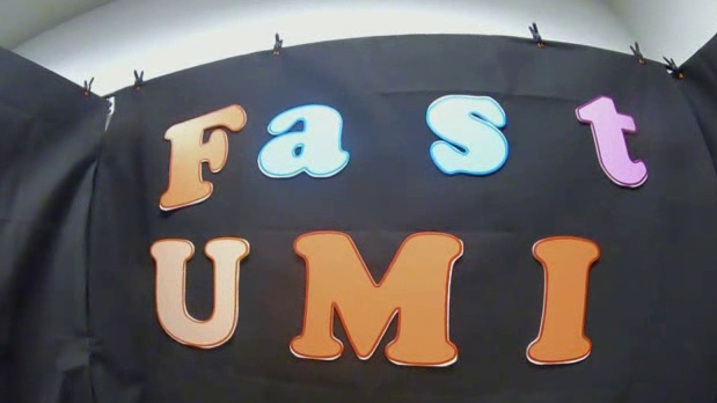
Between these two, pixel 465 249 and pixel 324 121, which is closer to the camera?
pixel 465 249

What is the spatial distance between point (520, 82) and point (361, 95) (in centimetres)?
42.0

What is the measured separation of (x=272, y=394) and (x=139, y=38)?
1624mm

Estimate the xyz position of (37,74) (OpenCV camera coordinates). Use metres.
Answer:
(-0.974, -0.555, 0.835)

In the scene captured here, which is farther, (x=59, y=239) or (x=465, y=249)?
(x=59, y=239)

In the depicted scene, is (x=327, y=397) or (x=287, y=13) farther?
(x=287, y=13)

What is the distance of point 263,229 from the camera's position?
0.881 metres

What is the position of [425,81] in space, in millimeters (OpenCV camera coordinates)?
(179, -363, 942)

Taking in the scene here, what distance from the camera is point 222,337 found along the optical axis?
810mm

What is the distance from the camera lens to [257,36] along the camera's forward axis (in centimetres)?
117.2

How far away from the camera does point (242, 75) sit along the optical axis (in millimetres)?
1077

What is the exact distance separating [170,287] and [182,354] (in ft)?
0.682

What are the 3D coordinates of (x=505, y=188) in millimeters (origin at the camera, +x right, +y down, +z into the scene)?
(327, -46, 810)

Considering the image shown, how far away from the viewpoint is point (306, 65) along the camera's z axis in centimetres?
103.6

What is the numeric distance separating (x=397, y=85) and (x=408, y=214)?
1.323 feet

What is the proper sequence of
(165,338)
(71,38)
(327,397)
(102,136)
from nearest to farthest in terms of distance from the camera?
(327,397)
(165,338)
(102,136)
(71,38)

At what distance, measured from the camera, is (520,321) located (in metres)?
0.705

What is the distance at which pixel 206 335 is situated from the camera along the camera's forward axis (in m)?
0.822

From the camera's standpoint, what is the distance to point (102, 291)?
911mm

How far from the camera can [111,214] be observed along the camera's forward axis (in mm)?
994

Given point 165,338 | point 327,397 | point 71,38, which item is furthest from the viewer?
point 71,38

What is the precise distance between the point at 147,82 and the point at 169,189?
1.835ft

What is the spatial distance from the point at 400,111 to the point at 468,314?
56.2 centimetres
